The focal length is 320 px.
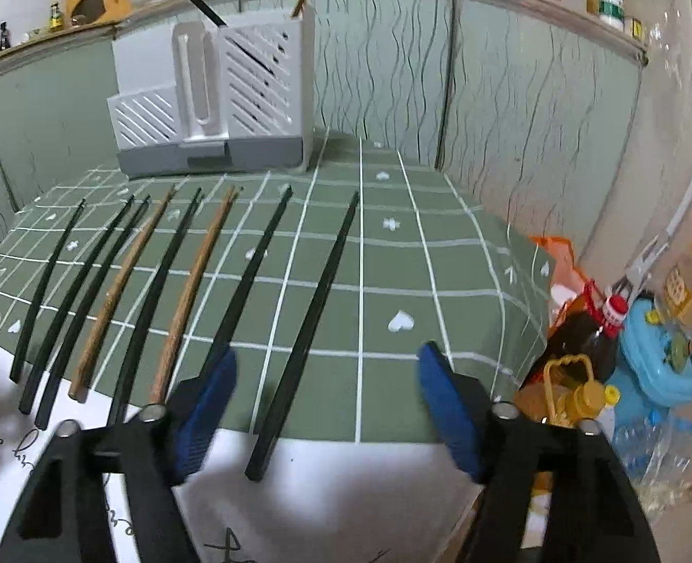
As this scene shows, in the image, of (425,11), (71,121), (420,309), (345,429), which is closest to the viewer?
(345,429)

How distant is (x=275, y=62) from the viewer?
237 millimetres

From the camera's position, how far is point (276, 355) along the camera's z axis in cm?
16.0

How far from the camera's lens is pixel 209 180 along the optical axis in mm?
301

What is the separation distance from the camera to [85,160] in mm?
614

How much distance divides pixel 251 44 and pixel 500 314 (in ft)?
0.997

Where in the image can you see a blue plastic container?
(655, 354)

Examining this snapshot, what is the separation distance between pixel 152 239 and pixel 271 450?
0.636 ft

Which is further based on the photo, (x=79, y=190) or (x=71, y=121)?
(x=71, y=121)

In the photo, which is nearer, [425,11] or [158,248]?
[158,248]

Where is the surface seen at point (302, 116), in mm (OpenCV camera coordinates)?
(-41, -161, 278)

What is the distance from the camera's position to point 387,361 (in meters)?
0.161

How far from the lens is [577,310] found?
0.430 m

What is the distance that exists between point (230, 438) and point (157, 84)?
1.133ft

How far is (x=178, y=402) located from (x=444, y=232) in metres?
0.223

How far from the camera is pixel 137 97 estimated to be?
24.8 centimetres

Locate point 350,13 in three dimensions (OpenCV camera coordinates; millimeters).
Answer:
(18, -517, 455)

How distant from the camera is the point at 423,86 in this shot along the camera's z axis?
526 millimetres
